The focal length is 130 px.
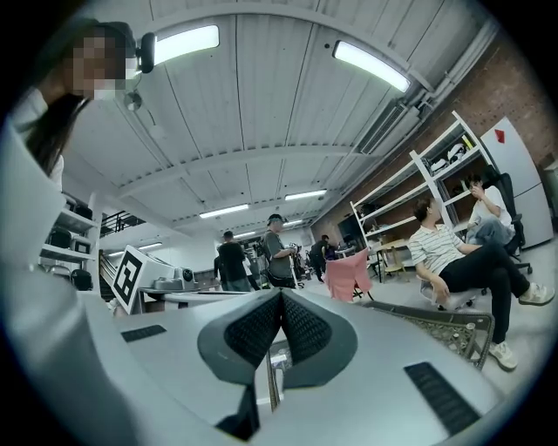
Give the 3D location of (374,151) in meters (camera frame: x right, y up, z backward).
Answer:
(2.065, 1.605, -2.343)

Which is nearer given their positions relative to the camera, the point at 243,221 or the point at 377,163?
the point at 377,163

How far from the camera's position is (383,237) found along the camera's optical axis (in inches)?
106.80

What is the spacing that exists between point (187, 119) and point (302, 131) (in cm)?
181.6

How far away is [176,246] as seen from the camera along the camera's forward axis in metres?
4.170

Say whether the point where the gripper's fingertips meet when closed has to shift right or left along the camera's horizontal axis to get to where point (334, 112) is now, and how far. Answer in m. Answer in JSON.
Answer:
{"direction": "right", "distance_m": 0.880}

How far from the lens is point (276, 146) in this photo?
87.14 inches

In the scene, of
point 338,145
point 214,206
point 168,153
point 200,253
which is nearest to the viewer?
point 168,153

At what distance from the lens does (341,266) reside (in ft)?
5.004

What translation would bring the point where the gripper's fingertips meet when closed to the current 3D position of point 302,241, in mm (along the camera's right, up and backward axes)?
(855, -700, -5183)

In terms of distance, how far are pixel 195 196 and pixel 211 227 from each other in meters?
2.089

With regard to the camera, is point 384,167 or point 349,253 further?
point 349,253

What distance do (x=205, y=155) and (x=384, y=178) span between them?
4.091 metres

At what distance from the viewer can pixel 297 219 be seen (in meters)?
5.166

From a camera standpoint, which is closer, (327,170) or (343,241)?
(327,170)

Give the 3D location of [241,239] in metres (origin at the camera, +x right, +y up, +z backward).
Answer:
(-1.583, -0.637, -5.139)

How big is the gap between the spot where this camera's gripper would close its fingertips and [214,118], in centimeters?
216.8

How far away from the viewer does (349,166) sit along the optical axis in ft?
10.910

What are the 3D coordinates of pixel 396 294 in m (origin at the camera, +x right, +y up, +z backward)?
(1.772, -1.106, -1.490)

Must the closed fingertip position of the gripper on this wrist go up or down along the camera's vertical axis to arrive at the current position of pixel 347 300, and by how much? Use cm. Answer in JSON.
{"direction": "down", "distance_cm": 95.8}

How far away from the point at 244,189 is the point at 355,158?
2.999m

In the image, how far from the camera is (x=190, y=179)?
2274mm

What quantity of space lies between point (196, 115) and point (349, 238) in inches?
193.39

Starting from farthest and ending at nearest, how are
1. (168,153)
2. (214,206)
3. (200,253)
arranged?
(200,253) > (214,206) > (168,153)

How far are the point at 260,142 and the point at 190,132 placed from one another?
111.9cm

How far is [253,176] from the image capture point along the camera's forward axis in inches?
111.72

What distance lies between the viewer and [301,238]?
17.490ft
